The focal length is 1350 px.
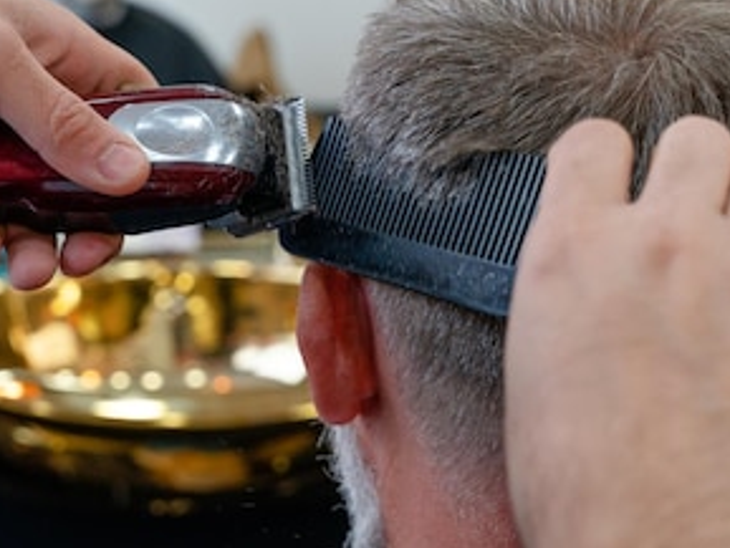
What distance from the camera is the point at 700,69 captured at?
0.90 meters

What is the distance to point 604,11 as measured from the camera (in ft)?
3.01

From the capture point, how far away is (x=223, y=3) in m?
2.09

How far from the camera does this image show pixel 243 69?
212cm

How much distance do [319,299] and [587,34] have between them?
0.29 metres

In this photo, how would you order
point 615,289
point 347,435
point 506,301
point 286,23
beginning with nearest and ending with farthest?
point 615,289, point 506,301, point 347,435, point 286,23

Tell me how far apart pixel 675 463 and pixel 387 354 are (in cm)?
44

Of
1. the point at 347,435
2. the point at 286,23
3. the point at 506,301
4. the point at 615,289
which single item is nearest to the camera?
the point at 615,289

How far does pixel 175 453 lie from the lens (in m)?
1.66

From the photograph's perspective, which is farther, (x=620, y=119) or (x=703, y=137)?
(x=620, y=119)

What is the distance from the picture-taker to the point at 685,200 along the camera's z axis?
0.66 metres

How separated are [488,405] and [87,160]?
333 mm

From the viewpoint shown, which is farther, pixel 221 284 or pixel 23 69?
pixel 221 284

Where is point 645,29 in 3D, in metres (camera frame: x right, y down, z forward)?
(0.19, -0.17, 0.91)

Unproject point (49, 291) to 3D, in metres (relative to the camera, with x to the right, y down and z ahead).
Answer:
(-0.49, 0.03, 2.07)

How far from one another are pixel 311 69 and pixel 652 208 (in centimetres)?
142

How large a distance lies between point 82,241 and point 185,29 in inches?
42.9

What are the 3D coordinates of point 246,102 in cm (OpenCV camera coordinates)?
(-8, -12, 92)

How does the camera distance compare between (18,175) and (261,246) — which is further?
(261,246)

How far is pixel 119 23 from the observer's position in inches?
77.1

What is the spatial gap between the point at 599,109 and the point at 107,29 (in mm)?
1170

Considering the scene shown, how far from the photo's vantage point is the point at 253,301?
2.13 m

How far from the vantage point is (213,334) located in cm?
213
